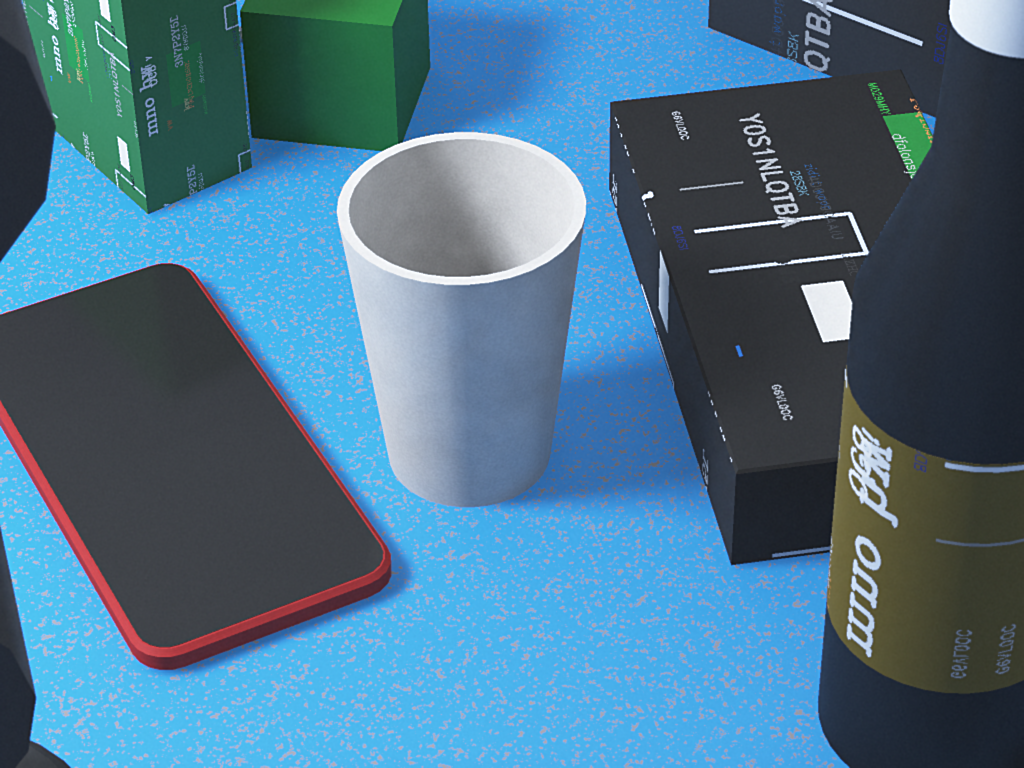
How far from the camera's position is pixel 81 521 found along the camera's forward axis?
767mm

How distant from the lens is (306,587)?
29.41 inches

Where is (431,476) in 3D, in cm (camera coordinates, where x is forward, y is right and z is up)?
(77.5, -2.2, -2.6)

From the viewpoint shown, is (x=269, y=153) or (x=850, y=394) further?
(x=269, y=153)

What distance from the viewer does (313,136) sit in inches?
35.78

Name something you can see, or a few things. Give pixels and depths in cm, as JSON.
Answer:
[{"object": "cube", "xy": [334, 69], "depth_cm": 88.9}, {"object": "cup", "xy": [464, 334], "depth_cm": 72.9}]

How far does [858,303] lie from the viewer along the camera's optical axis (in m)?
0.627

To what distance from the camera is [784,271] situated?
2.629 feet

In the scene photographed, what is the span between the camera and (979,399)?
0.611 metres

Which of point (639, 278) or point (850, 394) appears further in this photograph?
point (639, 278)

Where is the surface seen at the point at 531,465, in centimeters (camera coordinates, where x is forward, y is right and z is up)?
(78.0, 0.5, -2.3)

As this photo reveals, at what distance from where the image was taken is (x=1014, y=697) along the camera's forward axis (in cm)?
67.8

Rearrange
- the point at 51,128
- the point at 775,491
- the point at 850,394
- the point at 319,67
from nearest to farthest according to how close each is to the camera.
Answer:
the point at 51,128 < the point at 850,394 < the point at 775,491 < the point at 319,67

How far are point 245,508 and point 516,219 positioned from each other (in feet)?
0.359

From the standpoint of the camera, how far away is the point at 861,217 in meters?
0.820

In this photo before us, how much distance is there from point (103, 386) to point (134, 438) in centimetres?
2.5

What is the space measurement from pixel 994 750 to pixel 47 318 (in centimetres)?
31.5

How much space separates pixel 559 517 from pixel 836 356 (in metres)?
0.089
